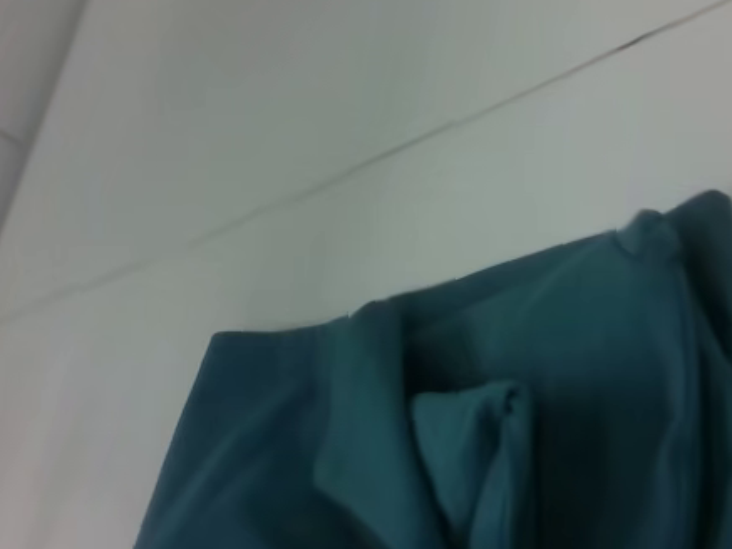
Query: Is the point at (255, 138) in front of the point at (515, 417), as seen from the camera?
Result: no
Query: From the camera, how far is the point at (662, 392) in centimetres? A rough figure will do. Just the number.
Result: 32
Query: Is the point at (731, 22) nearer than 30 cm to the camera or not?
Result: no
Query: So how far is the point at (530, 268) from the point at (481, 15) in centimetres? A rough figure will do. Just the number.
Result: 17
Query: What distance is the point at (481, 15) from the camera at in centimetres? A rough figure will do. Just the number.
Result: 52
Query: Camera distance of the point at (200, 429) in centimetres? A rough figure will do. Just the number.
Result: 46
